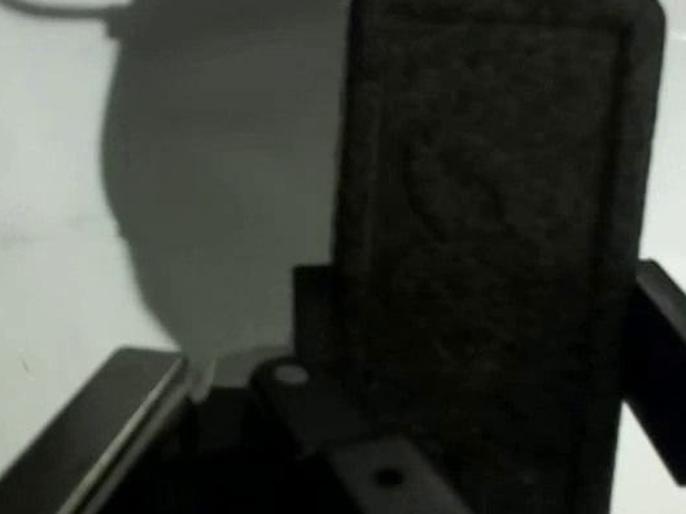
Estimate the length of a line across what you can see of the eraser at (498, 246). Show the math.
True size ≈ 4.8 cm
Edge pixels: (334, 226), (635, 263)
Size in pixels = √((635 − 334)² + (263 − 226)²) = 303 px
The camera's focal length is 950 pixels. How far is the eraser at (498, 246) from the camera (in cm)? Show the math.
Depth = focal length × true size ÷ size in pixels = 950 × 4.8 ÷ 303 = 15.0 cm
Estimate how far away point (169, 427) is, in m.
0.111
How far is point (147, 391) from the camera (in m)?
0.115
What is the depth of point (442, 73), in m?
0.152
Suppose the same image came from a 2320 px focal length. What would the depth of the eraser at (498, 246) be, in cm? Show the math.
Depth = focal length × true size ÷ size in pixels = 2320 × 4.8 ÷ 303 = 36.8 cm
